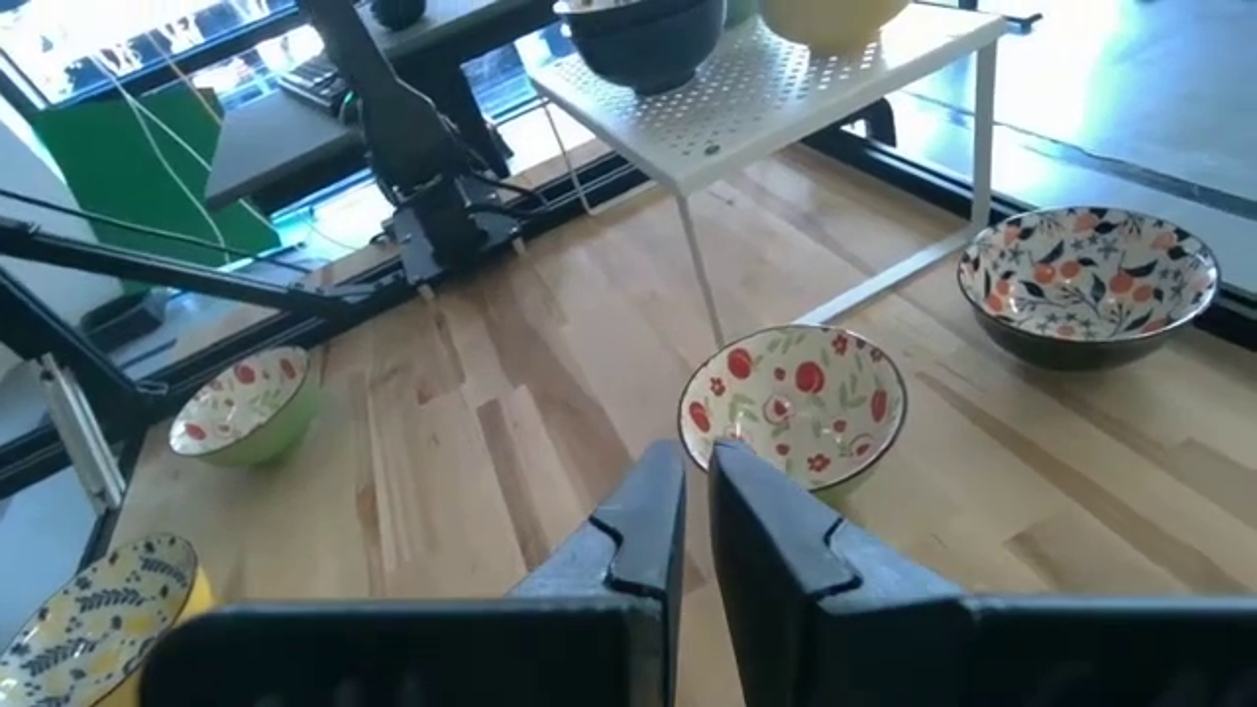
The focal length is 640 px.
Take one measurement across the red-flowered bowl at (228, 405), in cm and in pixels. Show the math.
True span ≈ 11.6 cm
Opposite edges: (182, 455), (313, 376)
Span in the image = √((313 - 182)² + (455 - 376)²) = 153 px
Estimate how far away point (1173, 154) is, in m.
1.809
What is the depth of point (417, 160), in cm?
59.6
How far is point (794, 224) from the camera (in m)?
0.567
